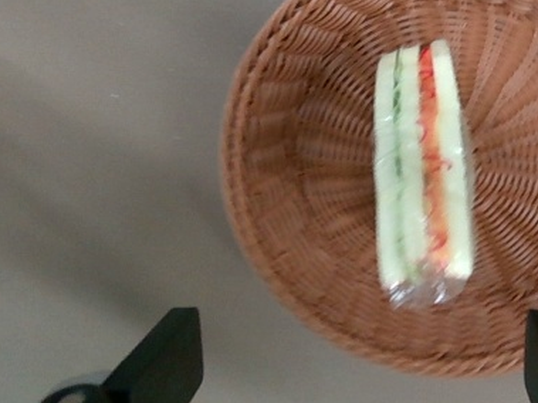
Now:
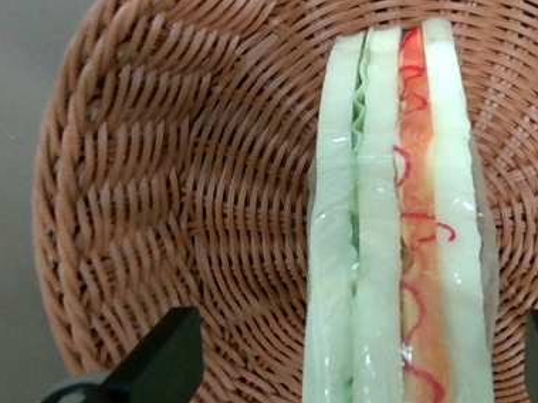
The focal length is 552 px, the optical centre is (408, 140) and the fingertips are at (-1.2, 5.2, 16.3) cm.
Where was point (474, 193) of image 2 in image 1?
[461, 144]
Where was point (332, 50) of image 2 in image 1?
[379, 63]
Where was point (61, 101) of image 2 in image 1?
[232, 105]
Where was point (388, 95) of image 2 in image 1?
[413, 90]
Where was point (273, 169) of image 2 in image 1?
[347, 134]
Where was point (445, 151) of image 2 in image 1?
[445, 121]
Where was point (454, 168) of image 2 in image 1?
[451, 130]
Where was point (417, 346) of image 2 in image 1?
[432, 221]
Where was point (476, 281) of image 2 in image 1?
[462, 188]
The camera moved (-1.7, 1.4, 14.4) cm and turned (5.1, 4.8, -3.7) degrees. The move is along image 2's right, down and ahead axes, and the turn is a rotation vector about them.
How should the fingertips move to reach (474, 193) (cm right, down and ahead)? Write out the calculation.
Match in image 1: (461, 144)
Lens distortion: small
Corrected for the turn = (461, 144) rotated by (-5.1, -4.8, 3.7) degrees = (413, 195)
Disparity in x = 413 - 474 = -61 px
Pixels from centre = 413 - 408 = 5 px
Depth = (focal length · move right - pixels from centre · move ahead) / disparity = (552 · (-1.7) - 5 · 14.4) / (-61) = (-938.4 - 72) / (-61) = -1010.4 / (-61) = 16.6 cm
Right of the camera = (x - centre x) · depth / focal length = (474 - 408) · 16.6 / 552 = 2.0 cm
Down from the camera = (y - centre y) · depth / focal length = (193 - 140) · 16.6 / 552 = 1.6 cm
From the fingertips = (right, down, depth) - fingertips = (2.0, 1.6, 16.6) - (-1.2, 5.2, 16.3) = (3.2, -3.6, 0.3) cm
If I closed now, would that point be between the fingertips? no
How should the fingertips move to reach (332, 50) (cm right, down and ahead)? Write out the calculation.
Match in image 1: (379, 63)
Lens distortion: small
Corrected for the turn = (379, 63) rotated by (-5.1, -4.8, 3.7) degrees = (336, 109)
Disparity in y = 109 - 50 = 59 px
Pixels from centre = 109 - 140 = -31 px
Depth = (focal length · move down - pixels from centre · move ahead) / disparity = (552 · 1.4 - (-31) · 14.4) / 59 = (772.8 - (-446.4)) / 59 = 1219.2 / 59 = 20.7 cm
Right of the camera = (x - centre x) · depth / focal length = (332 - 408) · 20.7 / 552 = -2.9 cm
Down from the camera = (y - centre y) · depth / focal length = (50 - 140) · 20.7 / 552 = -3.4 cm
From the fingertips = (right, down, depth) - fingertips = (-2.9, -3.4, 20.7) - (-1.2, 5.2, 16.3) = (-1.7, -8.6, 4.4) cm
If I closed now, would that point be between the fingertips? no
